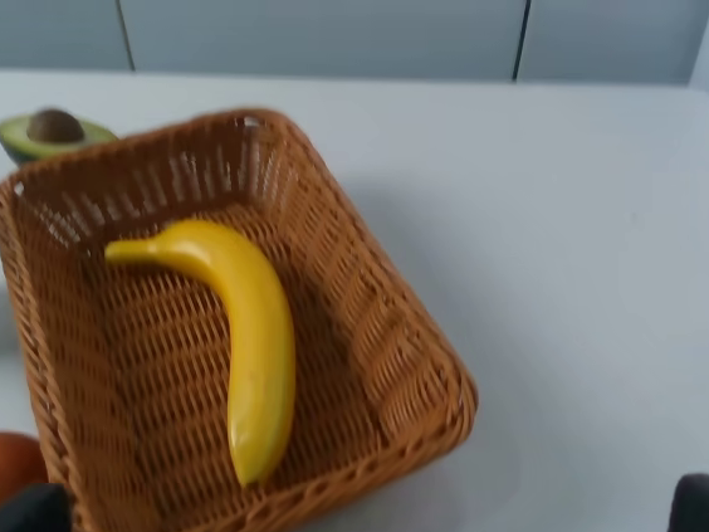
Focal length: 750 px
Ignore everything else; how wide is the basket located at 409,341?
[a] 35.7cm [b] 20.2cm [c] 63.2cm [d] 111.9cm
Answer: [b]
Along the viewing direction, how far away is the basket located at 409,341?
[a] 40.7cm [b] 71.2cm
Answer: [a]
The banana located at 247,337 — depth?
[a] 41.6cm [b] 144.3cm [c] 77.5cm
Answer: [a]
